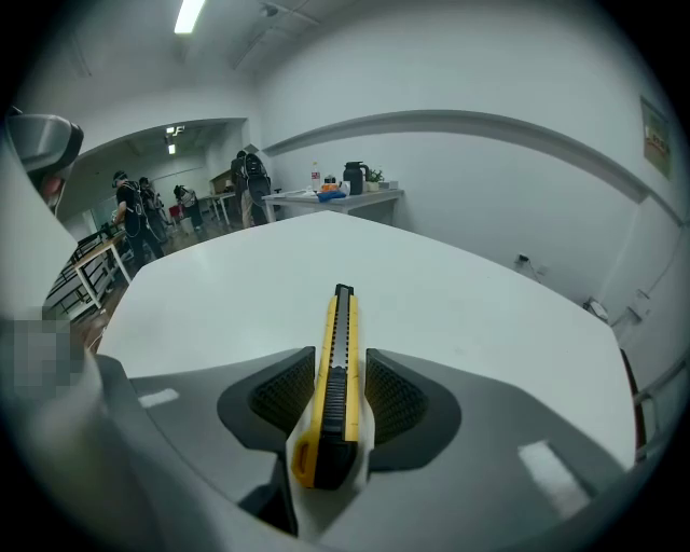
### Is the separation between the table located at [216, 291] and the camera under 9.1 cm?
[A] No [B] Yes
A

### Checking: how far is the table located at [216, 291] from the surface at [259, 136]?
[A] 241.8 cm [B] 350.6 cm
B

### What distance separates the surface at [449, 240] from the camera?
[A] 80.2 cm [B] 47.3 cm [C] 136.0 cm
C

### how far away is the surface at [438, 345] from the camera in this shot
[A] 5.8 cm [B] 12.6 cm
B

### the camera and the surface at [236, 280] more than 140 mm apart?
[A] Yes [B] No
A

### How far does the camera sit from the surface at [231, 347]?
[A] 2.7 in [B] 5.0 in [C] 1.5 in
B

